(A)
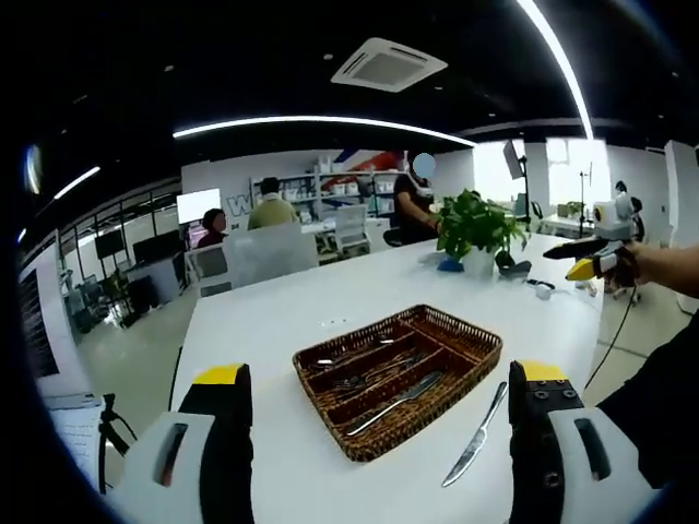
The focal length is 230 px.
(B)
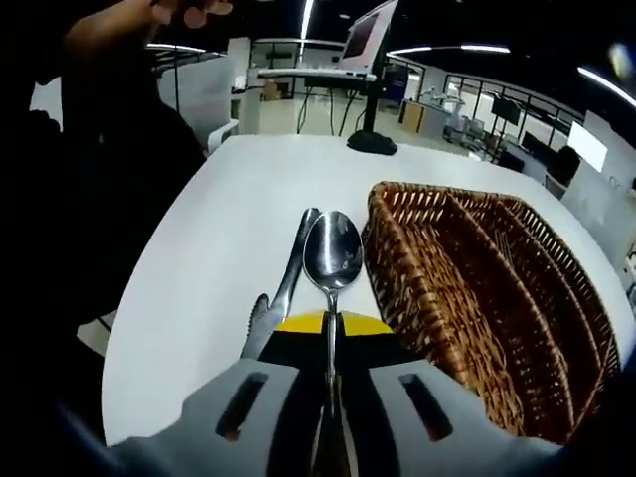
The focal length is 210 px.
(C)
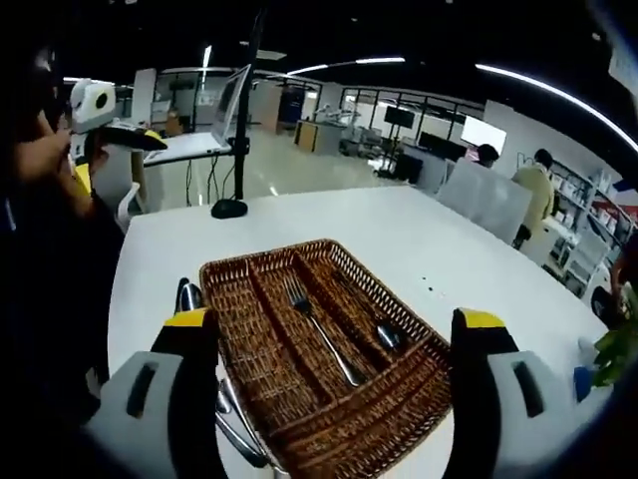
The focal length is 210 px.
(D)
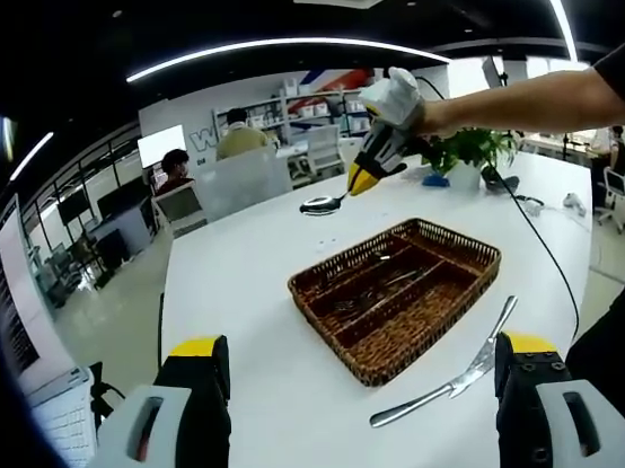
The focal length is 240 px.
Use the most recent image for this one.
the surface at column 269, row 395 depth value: 11 inches
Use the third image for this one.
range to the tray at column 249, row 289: 12 inches
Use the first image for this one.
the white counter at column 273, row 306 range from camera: 30 inches
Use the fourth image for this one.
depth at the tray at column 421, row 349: 11 inches
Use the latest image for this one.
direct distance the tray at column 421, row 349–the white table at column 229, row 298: 16 inches
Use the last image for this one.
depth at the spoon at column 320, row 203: 14 inches
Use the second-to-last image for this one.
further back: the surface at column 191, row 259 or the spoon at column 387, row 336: the surface at column 191, row 259
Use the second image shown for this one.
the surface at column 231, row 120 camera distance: 31 inches
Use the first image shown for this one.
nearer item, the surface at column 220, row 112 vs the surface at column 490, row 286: the surface at column 490, row 286
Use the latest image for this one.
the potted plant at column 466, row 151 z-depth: 26 inches
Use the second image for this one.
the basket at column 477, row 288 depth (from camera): 5 inches
